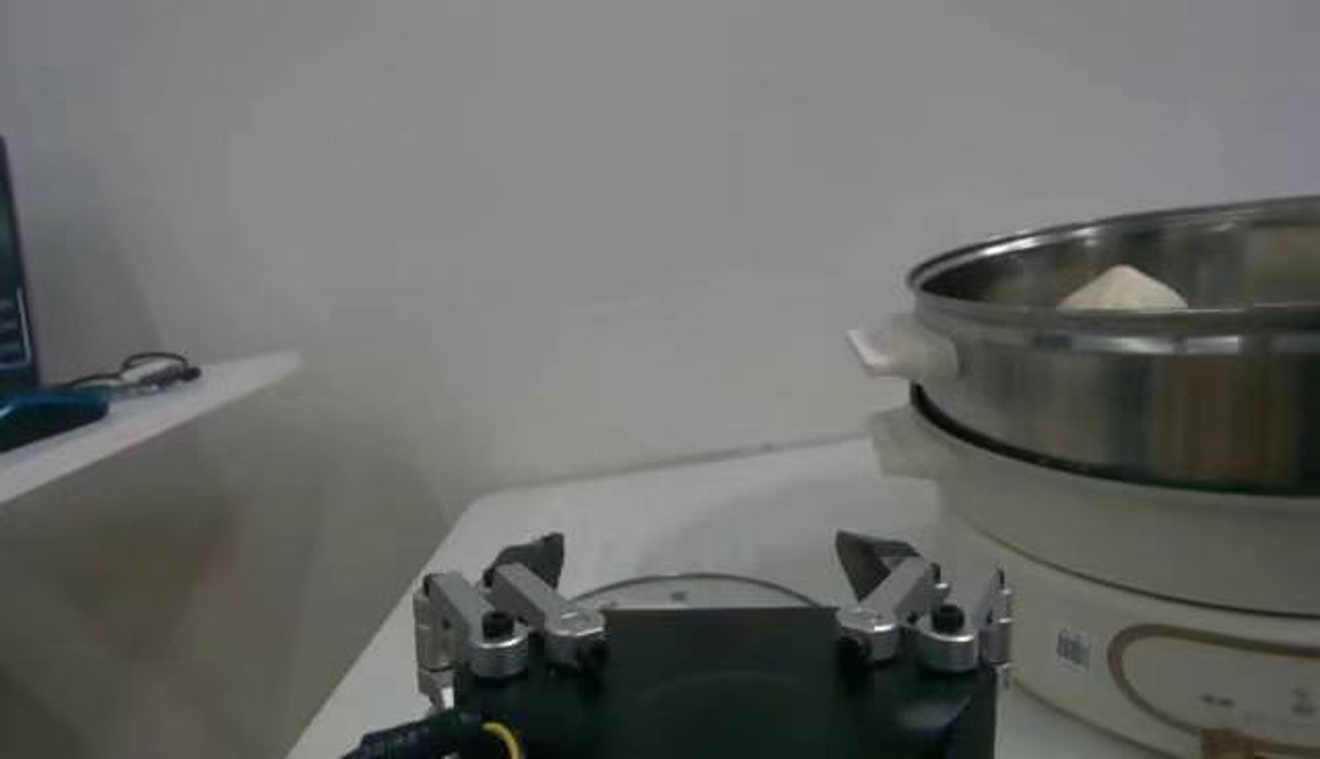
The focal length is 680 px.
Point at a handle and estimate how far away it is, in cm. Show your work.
Pixel: (904, 351)
Edge pixels: (852, 348), (953, 348)
Span in pixels = 953 - 852 = 101 px
Real span ≈ 5.3 cm
Depth = focal length · real span / span in pixels = 680 · 5.3 / 101 = 35.7 cm
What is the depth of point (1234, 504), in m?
0.25
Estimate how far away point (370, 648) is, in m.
0.52
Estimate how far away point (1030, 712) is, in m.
0.35
